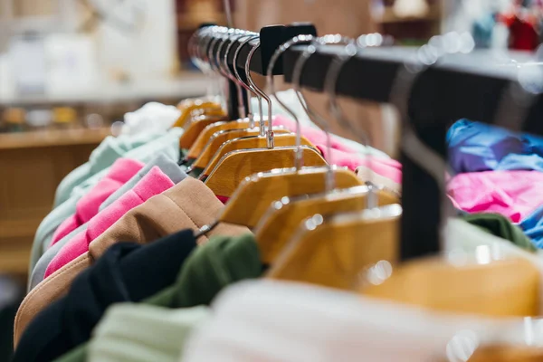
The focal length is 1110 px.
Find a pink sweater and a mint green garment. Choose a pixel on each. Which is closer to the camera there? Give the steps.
Pink sweater: pixel (343, 151), depth: about 132.4 cm
Mint green garment: pixel (81, 189), depth: about 150.2 cm
Compare the depths: 132.4 < 150.2
Answer: pink sweater
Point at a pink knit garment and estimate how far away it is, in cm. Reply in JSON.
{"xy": [111, 216], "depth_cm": 113.5}
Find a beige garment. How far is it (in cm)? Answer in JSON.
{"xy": [135, 230], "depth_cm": 104.2}
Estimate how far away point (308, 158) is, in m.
1.157
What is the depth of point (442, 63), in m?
0.782
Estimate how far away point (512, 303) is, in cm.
81.8
